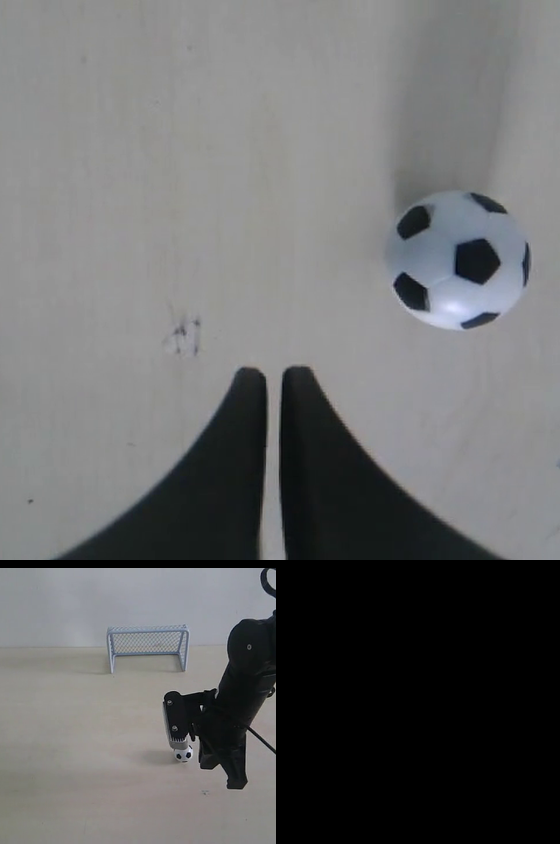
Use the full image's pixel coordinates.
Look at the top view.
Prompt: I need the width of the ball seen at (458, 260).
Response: Roughly 3.3cm.

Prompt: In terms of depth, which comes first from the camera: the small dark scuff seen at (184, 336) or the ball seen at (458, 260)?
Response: The ball.

